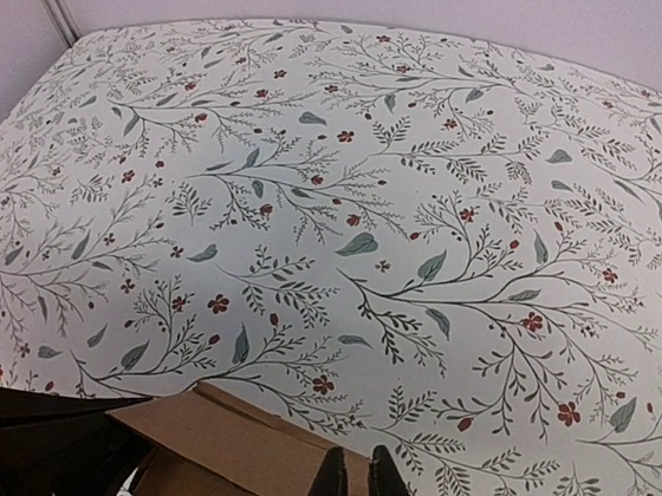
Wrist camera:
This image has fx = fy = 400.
Q1. Tell me how far into the scene pixel 293,25 sits, measured from the camera.
(A) 37 inches
(B) 20 inches
(C) 11 inches
A1. (B)

Q2. Tell me how far into the scene pixel 24,105 sits, measured from the camera.
(A) 15 inches
(B) 21 inches
A2. (B)

Q3. Tell me how far into the scene pixel 456,123 sits, measured from the camera.
(A) 31 inches
(B) 15 inches
A3. (B)

Q4. Tell me how far into the scene pixel 227,269 sits, measured from the camera.
(A) 13 inches
(B) 4 inches
(C) 7 inches
(D) 2 inches
A4. (A)

Q5. Tell me how far into the scene pixel 218,45 sits, measured from the camera.
(A) 20 inches
(B) 80 inches
(C) 159 inches
(D) 40 inches
A5. (A)

Q6. Tell me how far into the scene pixel 79,183 sits, measured from the camera.
(A) 16 inches
(B) 34 inches
A6. (A)

Q7. What's the distance to pixel 589,441 from the camera position?
(A) 4 inches
(B) 9 inches
(C) 2 inches
A7. (B)

Q8. How far does pixel 589,441 sit from pixel 218,45?
(A) 95 inches
(B) 48 inches
(C) 12 inches
(D) 25 inches
A8. (D)

